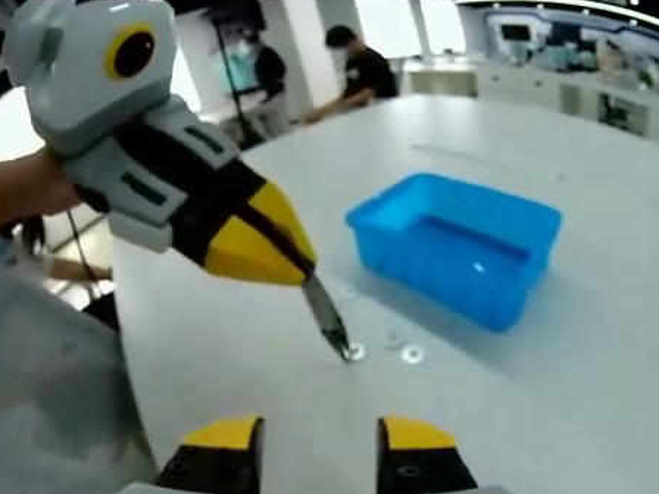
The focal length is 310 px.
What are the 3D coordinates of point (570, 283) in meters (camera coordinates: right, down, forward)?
(0.219, 0.028, 0.220)

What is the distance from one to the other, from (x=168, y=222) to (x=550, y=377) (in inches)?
9.65

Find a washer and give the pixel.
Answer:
(352,352)

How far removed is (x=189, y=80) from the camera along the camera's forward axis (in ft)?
9.831

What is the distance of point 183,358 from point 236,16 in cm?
189.2

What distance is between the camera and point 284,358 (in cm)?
22.8

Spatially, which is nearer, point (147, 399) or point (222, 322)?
point (147, 399)

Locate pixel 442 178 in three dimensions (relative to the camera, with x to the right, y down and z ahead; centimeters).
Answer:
(11.7, -7.2, 30.5)

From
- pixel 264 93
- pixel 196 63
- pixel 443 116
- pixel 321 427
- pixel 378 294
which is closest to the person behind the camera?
pixel 321 427

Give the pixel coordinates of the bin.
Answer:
[512,269]

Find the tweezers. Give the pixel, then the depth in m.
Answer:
(325, 313), 0.169 m

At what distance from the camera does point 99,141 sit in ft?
0.378

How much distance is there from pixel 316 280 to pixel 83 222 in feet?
13.676

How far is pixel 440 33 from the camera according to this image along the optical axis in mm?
4197

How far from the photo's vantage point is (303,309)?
27.0 centimetres

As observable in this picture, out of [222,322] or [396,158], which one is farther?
[396,158]

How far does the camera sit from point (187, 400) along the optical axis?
0.676 feet

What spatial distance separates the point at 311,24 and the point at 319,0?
0.342 m

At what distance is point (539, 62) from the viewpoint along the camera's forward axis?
11.166 ft

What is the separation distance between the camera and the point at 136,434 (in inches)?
7.74
